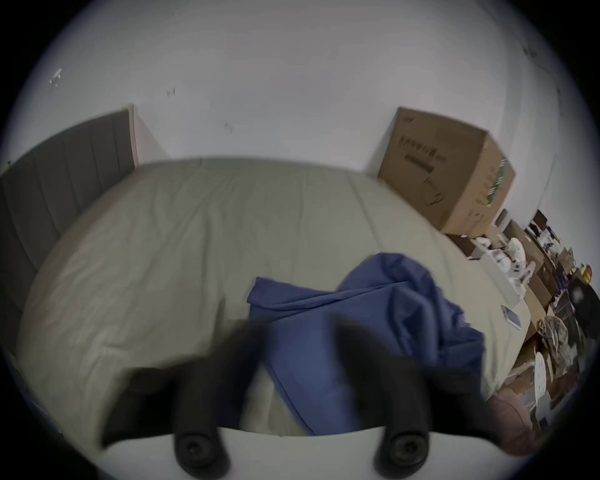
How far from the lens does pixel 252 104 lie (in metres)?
0.68

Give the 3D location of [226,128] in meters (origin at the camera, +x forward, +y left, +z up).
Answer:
(0.732, 0.374, 0.567)

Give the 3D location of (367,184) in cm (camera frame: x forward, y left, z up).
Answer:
(80.2, -33.0, 27.4)

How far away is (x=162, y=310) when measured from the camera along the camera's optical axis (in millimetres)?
205

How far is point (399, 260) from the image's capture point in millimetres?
351

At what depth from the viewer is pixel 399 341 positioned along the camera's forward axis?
23.6cm

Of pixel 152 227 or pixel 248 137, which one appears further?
pixel 248 137

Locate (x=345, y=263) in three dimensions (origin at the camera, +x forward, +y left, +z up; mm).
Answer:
(360, -93, -47)

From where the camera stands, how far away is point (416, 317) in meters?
0.24

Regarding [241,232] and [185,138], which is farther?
[185,138]

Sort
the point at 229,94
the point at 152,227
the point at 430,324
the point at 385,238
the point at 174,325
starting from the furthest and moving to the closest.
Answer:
the point at 229,94, the point at 385,238, the point at 152,227, the point at 430,324, the point at 174,325

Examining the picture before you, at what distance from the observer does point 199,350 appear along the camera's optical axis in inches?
7.15

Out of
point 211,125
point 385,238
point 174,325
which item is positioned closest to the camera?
point 174,325

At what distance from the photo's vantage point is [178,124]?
64.2 centimetres

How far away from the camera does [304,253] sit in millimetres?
361

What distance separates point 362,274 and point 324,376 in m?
0.21

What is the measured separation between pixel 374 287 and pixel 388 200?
528mm

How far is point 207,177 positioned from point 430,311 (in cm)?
73.2

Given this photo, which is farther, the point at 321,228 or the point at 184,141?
the point at 184,141

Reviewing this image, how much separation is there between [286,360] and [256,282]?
5.42 inches

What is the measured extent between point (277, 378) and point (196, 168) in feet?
2.50

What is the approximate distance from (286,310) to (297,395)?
0.419ft

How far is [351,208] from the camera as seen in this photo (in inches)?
21.99
